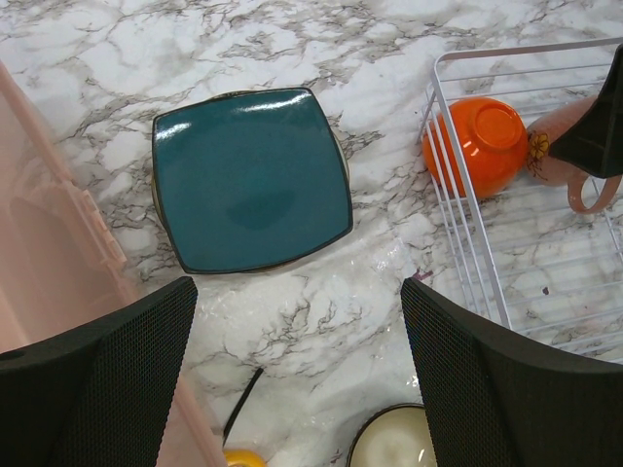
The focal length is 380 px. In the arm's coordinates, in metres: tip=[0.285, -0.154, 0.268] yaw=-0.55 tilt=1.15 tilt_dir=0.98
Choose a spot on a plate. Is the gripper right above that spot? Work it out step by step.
Plate: pixel (250, 177)
Spot straight below the gripper: (287, 322)
Offset right in the picture ≈ -0.040 m
Offset up in the picture ≈ 0.141 m
Picture right, in the arm's axes = (cos(yaw), sin(yaw)) = (cos(-0.55), sin(-0.55)) = (0.853, -0.523)
Picture up, in the arm's axes = (-sin(yaw), cos(yaw)) = (0.523, 0.853)
Move = offset right × picture right + offset up × picture up = -0.040 × (0.853, -0.523) + 0.141 × (0.523, 0.853) = (0.040, 0.141) m
New position = tip + move = (0.285, -0.154) + (0.040, 0.141) = (0.325, -0.013) m
Length of the move = √(0.040² + 0.141²) = 0.147 m
Lined up (within 0.02 m)? 0.147 ≥ 0.02, so no
